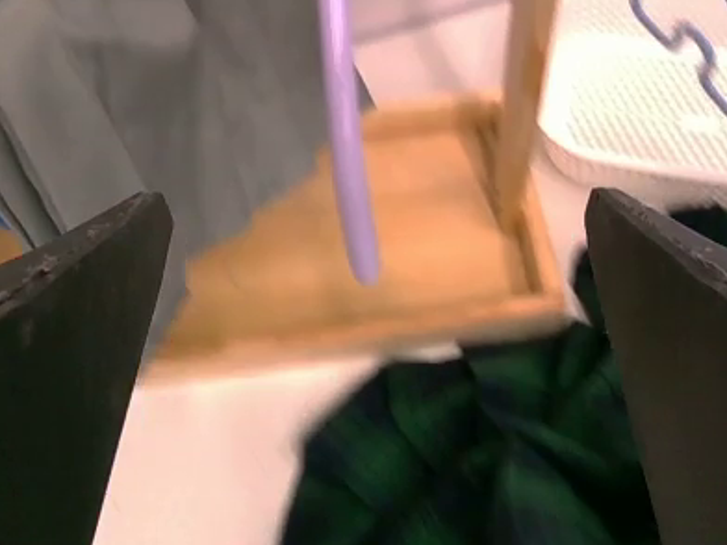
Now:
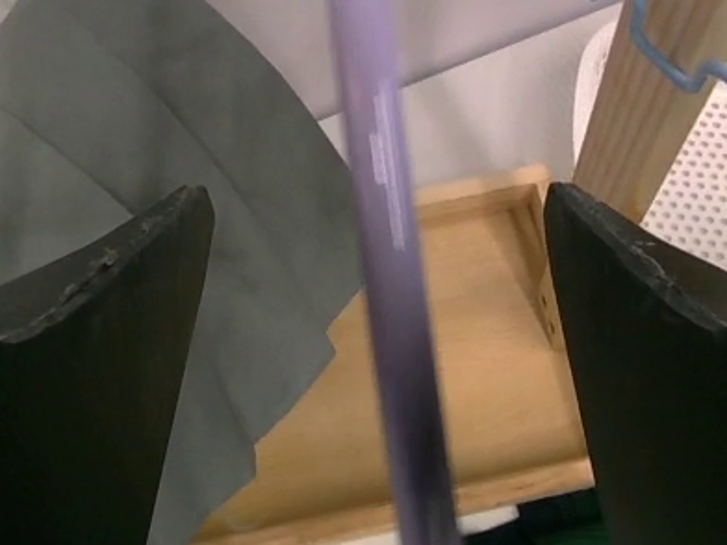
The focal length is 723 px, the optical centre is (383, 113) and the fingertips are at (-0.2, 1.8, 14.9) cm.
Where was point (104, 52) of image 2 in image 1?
out of view
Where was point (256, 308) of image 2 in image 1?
[261, 115]
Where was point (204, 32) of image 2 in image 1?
out of view
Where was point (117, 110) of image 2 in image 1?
out of view
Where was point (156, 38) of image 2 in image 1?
out of view
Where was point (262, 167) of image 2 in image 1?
[273, 8]
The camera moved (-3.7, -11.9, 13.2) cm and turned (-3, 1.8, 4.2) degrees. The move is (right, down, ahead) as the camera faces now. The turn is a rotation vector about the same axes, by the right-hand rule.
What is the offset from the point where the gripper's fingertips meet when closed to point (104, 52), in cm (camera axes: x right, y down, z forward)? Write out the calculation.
Match in image 1: out of view, so can't triangulate
Depth by eye ≈ 29.1 cm
Right of the camera = (x − centre x) × depth ÷ focal length = (104 − 383) × 29.1 ÷ 723 = -11.2 cm
Down from the camera = (y − centre y) × depth ÷ focal length = (52 − 113) × 29.1 ÷ 723 = -2.5 cm
From the fingertips = (right, down, depth) − fingertips = (-11.2, -2.5, 29.1) − (-0.2, 1.8, 14.9) = (-11.0, -4.3, 14.2) cm
Between the fingers? no
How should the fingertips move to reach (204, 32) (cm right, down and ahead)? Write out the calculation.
Match in image 1: out of view, so can't triangulate
Depth by eye ≈ 33.0 cm
Right of the camera = (x − centre x) × depth ÷ focal length = (204 − 383) × 33.0 ÷ 723 = -8.2 cm
Down from the camera = (y − centre y) × depth ÷ focal length = (32 − 113) × 33.0 ÷ 723 = -3.7 cm
From the fingertips = (right, down, depth) − fingertips = (-8.2, -3.7, 33.0) − (-0.2, 1.8, 14.9) = (-8.0, -5.5, 18.1) cm
Between the fingers? no
